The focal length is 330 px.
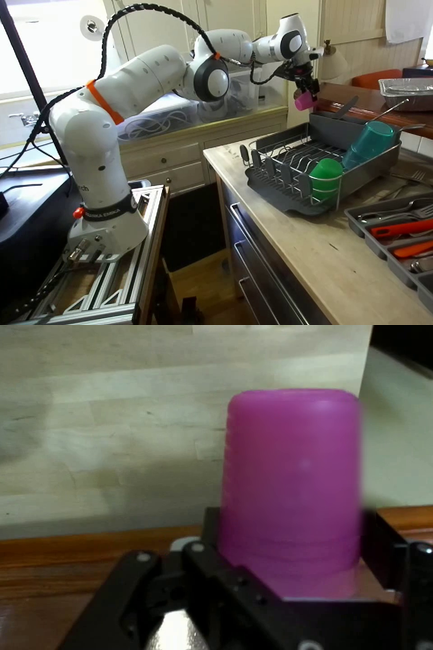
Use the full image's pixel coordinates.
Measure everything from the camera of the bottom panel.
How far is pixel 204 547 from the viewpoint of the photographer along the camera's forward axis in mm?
121

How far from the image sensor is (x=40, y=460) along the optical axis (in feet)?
1.056

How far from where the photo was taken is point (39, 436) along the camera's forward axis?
0.305 m

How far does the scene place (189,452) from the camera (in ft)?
1.067

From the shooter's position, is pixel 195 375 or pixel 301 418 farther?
pixel 195 375

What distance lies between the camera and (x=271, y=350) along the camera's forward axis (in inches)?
10.52

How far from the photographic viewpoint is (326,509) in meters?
0.132

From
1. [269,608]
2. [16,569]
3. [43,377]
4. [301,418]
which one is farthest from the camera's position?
[43,377]

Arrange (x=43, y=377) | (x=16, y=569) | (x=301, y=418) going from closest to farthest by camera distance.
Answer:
(x=301, y=418) < (x=16, y=569) < (x=43, y=377)

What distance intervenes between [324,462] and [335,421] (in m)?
0.016

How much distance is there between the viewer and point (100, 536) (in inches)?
8.54

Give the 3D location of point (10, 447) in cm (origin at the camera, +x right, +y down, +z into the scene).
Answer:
(-18.9, -3.7, 31.0)

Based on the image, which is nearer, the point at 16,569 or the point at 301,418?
the point at 301,418

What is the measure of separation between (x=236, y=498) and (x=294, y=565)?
36 mm

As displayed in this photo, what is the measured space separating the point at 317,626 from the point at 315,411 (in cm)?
7.8

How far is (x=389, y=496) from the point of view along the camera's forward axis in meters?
0.520

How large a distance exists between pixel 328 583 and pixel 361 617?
0.053 meters

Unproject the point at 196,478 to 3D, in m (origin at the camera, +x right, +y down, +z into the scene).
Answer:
(-0.020, -0.009, 0.346)

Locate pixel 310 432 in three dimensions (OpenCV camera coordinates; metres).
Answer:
(0.036, -0.021, 0.125)

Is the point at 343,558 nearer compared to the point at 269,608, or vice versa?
the point at 269,608

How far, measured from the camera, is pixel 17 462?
32.1cm

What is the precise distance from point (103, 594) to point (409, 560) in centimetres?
9.8

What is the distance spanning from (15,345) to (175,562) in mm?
236
